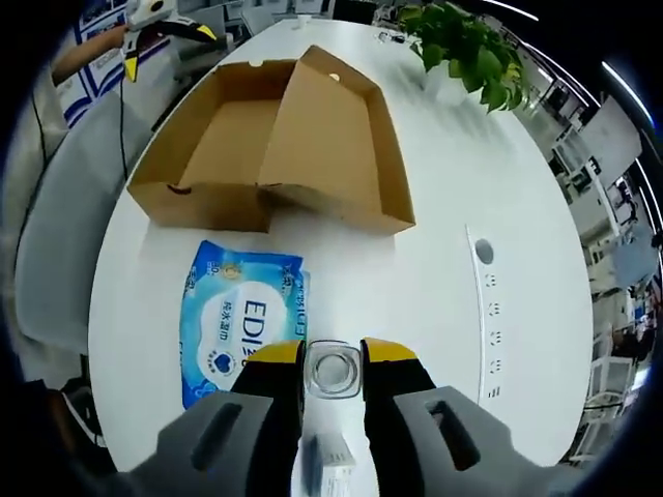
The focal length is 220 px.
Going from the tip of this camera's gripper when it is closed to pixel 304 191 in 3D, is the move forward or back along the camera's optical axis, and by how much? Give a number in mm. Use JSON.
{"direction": "forward", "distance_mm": 26}

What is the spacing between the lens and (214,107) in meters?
0.30

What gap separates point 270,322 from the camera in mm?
169

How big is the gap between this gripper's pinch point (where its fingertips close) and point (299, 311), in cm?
6.4

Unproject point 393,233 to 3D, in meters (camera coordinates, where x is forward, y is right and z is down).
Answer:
(0.245, 0.070, -0.013)

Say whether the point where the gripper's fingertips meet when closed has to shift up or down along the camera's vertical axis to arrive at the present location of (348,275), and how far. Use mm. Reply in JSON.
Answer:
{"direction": "up", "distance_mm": 22}

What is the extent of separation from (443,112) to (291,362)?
1.914ft

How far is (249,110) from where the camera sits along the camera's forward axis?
1.064 ft

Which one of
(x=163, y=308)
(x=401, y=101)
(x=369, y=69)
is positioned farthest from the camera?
(x=369, y=69)

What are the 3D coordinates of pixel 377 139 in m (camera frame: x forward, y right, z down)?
(0.293, 0.067, -0.157)

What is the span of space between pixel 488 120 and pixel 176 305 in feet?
2.77

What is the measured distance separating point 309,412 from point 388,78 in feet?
2.32

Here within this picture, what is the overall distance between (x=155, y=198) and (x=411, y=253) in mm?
294

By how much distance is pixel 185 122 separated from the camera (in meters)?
0.23

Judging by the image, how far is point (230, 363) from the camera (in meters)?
0.15

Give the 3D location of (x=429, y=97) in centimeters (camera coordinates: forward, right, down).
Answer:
(43.8, 25.4, -38.7)

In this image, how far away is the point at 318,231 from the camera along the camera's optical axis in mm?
250

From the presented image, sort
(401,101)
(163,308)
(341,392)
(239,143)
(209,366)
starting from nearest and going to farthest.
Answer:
1. (341,392)
2. (209,366)
3. (163,308)
4. (239,143)
5. (401,101)

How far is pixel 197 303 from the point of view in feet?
0.53

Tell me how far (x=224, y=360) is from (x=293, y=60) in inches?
16.83

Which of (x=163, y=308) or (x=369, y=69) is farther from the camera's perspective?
(x=369, y=69)

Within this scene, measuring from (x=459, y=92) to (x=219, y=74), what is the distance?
0.56 metres

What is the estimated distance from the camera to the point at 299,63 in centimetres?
26.6

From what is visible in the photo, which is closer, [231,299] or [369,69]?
[231,299]

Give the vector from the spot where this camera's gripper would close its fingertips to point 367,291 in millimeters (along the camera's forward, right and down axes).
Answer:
(102, 26, -5)

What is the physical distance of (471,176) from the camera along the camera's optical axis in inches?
12.97

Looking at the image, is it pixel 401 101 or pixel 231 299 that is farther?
pixel 401 101
